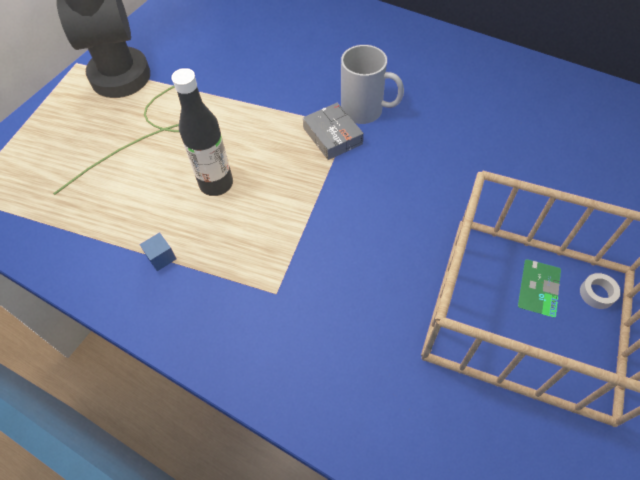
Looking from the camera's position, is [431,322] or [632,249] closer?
[431,322]

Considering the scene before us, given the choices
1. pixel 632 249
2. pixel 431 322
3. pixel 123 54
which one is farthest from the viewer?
pixel 123 54

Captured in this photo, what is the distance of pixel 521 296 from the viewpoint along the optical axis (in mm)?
787

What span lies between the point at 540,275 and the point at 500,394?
0.201 metres

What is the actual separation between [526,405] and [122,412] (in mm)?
1306

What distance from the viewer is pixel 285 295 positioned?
79.9 centimetres

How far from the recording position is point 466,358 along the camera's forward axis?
68.3 centimetres

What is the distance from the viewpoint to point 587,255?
807 millimetres

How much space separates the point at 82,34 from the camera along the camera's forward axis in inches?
36.10

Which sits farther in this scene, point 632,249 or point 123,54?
point 123,54

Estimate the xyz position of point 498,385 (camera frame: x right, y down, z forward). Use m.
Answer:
(0.239, 0.195, 0.710)

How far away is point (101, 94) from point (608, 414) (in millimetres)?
1005

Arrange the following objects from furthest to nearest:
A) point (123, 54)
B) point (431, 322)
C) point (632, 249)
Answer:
point (123, 54) > point (632, 249) > point (431, 322)

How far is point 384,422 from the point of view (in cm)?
69.8

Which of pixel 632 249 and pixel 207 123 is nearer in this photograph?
pixel 207 123

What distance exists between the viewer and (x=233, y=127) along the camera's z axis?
3.223ft

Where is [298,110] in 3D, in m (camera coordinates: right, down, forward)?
(-0.041, -0.245, 1.004)

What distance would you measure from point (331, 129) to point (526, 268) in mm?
398

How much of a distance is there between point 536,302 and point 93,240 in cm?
69.6

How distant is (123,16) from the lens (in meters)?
0.949

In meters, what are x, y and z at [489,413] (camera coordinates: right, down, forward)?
(0.224, 0.229, 0.700)

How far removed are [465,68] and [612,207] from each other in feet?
1.537

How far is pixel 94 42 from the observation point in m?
0.938
